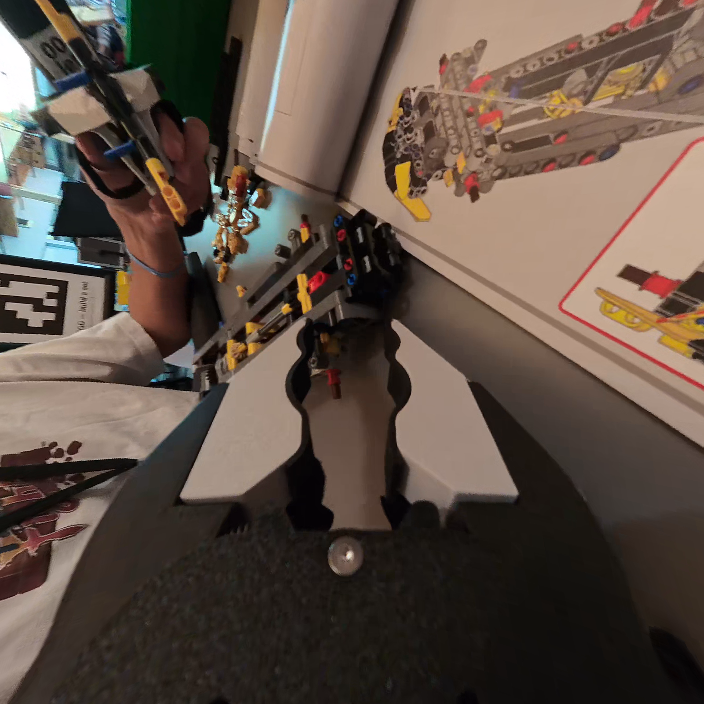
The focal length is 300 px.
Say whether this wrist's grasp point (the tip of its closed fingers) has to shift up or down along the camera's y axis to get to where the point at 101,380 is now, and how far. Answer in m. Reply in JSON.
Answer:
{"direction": "down", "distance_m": 0.054}

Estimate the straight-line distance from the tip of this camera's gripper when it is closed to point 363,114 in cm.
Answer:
12.1

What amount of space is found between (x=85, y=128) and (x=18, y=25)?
13.3 centimetres

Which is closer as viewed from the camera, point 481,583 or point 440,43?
point 481,583

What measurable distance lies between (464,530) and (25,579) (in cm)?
42.8

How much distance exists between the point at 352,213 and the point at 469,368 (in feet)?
0.38

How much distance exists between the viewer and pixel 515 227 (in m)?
0.10

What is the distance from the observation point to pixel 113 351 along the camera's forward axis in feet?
1.37

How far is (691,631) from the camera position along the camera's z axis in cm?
7.4

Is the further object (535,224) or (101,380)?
(101,380)

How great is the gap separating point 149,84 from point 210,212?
29.3cm

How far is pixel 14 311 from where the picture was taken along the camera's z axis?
0.65 meters

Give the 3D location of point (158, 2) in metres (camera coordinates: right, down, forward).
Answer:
(-0.227, -0.410, 0.347)

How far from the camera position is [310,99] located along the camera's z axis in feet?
0.47

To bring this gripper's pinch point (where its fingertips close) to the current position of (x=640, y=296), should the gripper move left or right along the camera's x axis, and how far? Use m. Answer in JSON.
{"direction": "right", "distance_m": 0.079}

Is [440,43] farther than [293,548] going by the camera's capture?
Yes

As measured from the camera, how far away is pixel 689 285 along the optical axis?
7.3cm

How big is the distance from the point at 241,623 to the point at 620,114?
145 millimetres

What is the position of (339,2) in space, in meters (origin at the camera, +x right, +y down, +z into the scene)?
(-0.005, -0.152, 0.129)

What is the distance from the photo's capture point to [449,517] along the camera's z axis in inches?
2.55

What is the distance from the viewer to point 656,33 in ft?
0.25

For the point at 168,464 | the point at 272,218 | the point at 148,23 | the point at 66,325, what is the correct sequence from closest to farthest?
the point at 168,464 → the point at 272,218 → the point at 148,23 → the point at 66,325

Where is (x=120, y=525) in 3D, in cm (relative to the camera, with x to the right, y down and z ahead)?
(-4.5, 3.4, 5.7)

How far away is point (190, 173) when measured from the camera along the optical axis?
0.26 meters

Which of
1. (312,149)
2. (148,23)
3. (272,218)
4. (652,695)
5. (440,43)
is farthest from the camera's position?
(148,23)

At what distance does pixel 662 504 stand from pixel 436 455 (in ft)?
0.21

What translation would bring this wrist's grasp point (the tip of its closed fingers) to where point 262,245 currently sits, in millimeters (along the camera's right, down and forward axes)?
(-89, -92, 145)
